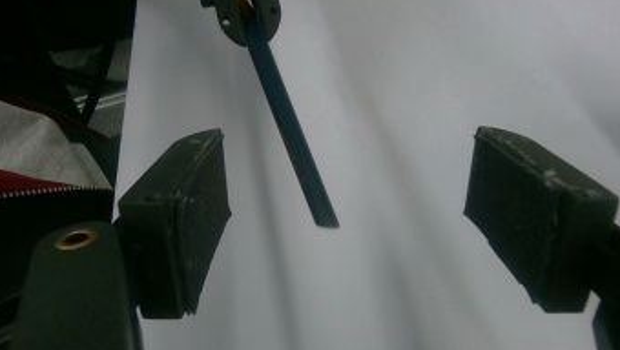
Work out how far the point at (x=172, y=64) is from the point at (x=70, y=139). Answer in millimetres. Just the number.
112
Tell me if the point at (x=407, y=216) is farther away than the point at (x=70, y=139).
No
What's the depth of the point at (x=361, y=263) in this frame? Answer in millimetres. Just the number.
173
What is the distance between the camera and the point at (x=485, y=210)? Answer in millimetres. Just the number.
99
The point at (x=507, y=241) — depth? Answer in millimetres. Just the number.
91
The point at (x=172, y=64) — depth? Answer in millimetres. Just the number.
279
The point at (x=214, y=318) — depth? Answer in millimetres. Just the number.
172
